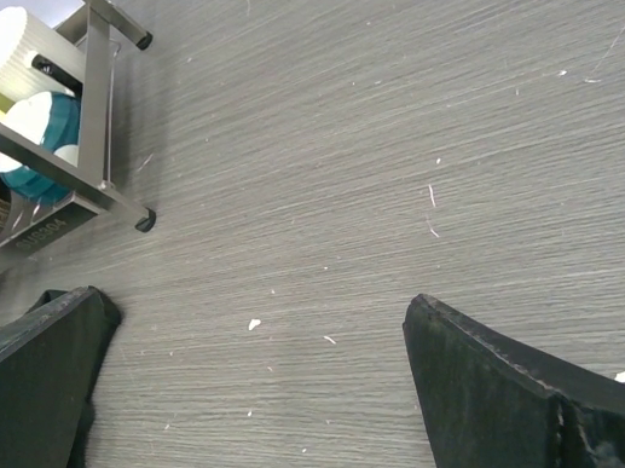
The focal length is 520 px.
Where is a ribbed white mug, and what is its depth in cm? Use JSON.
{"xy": [16, 36], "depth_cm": 50.4}
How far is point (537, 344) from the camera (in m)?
0.269
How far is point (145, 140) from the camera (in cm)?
55.5
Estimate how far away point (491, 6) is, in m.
0.361
